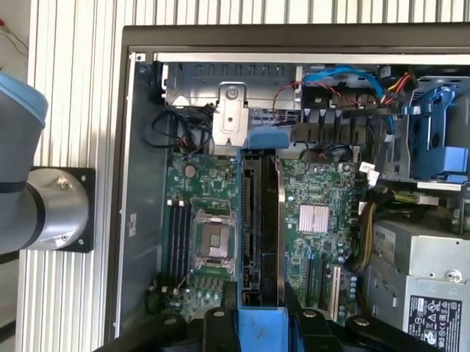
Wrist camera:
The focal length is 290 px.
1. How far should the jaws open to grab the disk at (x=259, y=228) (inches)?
0.6 inches
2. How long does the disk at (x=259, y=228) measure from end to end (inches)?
2.4 inches
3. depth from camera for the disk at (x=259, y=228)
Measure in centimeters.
11.1 centimeters
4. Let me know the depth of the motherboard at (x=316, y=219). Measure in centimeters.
46.2 centimeters
